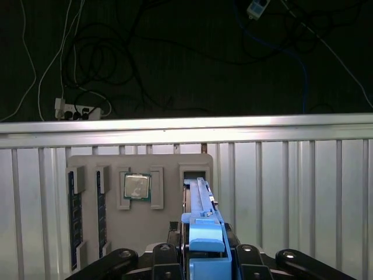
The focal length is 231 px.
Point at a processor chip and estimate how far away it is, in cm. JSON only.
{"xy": [137, 187], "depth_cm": 31.8}
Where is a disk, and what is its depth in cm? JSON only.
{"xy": [201, 221], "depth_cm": 13.3}
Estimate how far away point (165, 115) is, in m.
1.173
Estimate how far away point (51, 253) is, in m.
0.343
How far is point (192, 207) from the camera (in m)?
0.170
